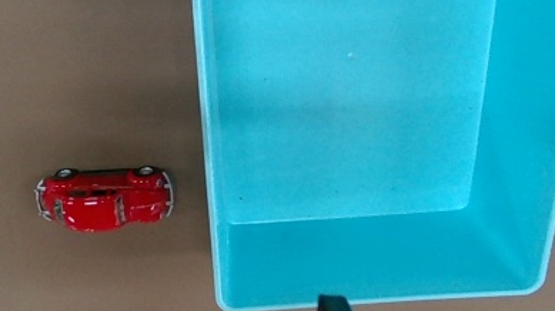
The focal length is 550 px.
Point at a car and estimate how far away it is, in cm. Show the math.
Position in the image: (93, 199)
Opposite edges: (37, 201), (173, 197)
Size in the image = sqrt((173 - 37)^2 + (201 - 197)^2) = 136 px
True size ≈ 11.5 cm
Distance = focal length * true size / size in the image = 550 * 11.5 / 136 = 46.5 cm
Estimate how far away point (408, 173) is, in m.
0.476
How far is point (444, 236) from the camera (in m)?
0.470
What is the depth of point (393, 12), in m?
0.426
